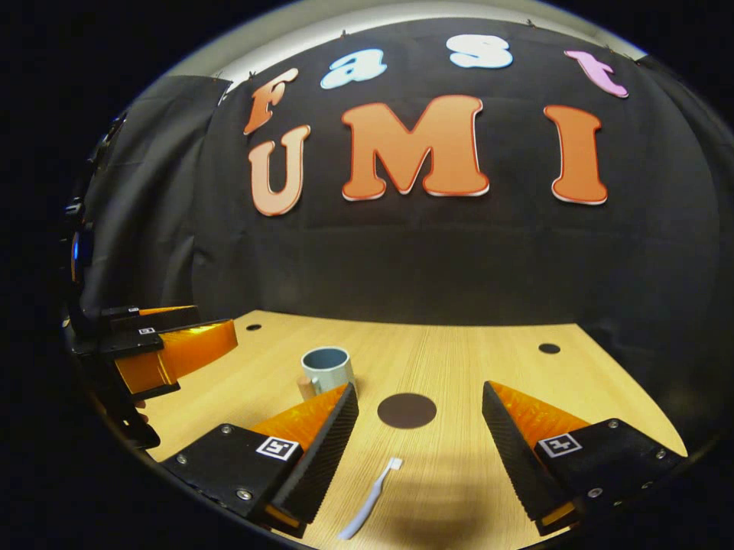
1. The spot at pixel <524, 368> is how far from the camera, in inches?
14 in, roughly.
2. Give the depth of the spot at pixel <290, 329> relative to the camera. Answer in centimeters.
That's 65 cm.
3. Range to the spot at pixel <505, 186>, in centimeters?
Roughly 44 cm.
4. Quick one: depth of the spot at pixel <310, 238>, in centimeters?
The spot at pixel <310, 238> sits about 70 cm away.
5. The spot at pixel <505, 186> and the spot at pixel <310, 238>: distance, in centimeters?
Straight line: 54 cm.
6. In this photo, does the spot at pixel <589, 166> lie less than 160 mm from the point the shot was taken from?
no
